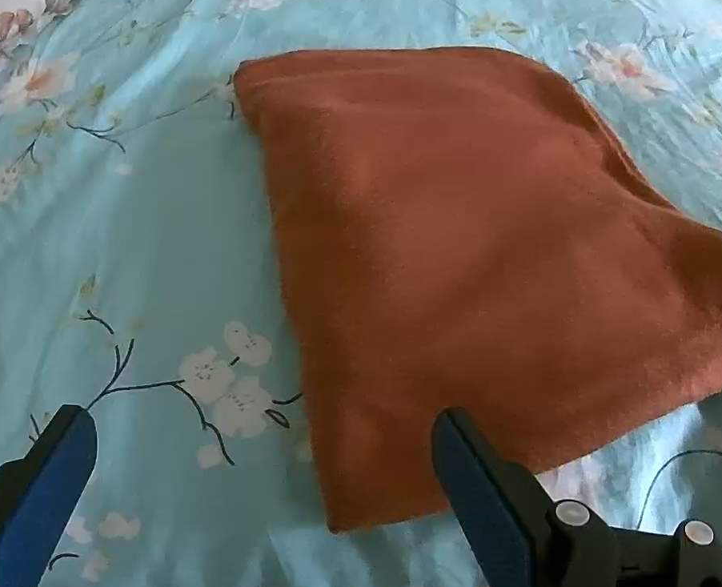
How far into the scene is the spot at <210, 176>, counting from the camera?
1) 0.572 m
2) 2.253 m
3) 0.288 m
4) 1.135 m
3
I want to know how far the spot at <163, 31> is from the camera.
1) 0.771 m
2) 0.398 m
3) 0.206 m
2
Distance of the spot at <322, 63> relative to the spot at <153, 451>?
1) 0.069 m
2) 0.036 m
3) 0.135 m
4) 0.262 m
4
camera to the spot at <262, 188> distance pls
1) 0.142 m
2) 0.281 m
3) 0.200 m
2
So how far away from us is the spot at <435, 575> in this picture?
1) 0.264 m
2) 0.167 m
2
What's the additional depth of the spot at <322, 63> compared with the spot at <153, 451>?
1) 0.233 m
2) 0.430 m
3) 0.127 m
4) 0.069 m
3
What is the depth value of the spot at <357, 112>?
1) 0.409 m
2) 0.261 m
2
